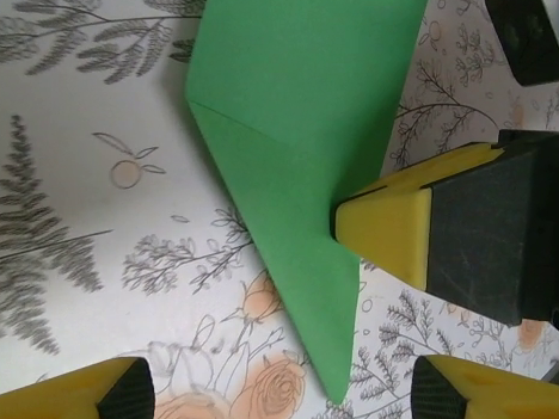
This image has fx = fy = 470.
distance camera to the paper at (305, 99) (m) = 0.163
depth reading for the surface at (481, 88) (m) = 0.245
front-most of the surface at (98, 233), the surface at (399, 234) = surface at (98, 233)
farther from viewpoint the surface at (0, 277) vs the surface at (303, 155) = surface at (303, 155)
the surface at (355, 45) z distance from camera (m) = 0.174
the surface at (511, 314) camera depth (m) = 0.155
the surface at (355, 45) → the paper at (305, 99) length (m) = 0.032
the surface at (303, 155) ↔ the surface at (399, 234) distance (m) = 0.043
